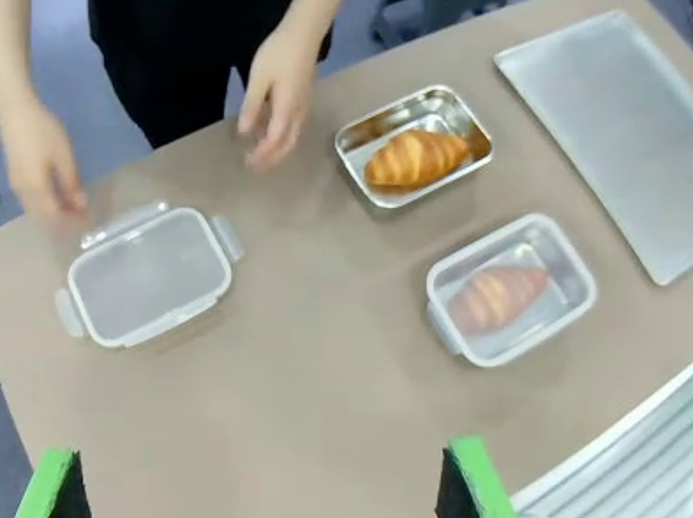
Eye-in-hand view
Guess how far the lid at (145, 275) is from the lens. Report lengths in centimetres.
approx. 76.7 centimetres
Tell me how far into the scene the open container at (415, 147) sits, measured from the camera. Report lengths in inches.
approx. 30.2 inches
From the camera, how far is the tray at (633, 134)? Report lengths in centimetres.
approx. 82.3 centimetres
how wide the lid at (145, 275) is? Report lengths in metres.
approx. 0.216 metres
